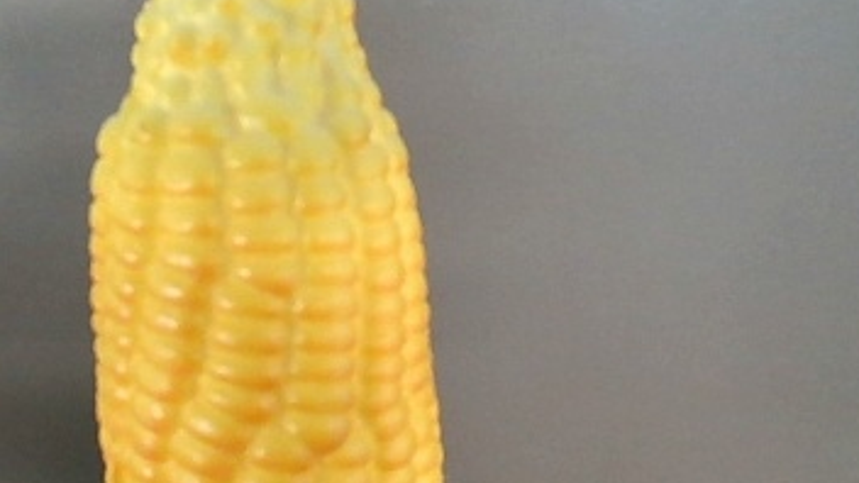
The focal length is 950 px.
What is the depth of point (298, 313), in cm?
11.2
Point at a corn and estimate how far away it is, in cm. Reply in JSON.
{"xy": [269, 428], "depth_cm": 11.5}
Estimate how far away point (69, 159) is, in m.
0.36
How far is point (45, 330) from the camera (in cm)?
38.7
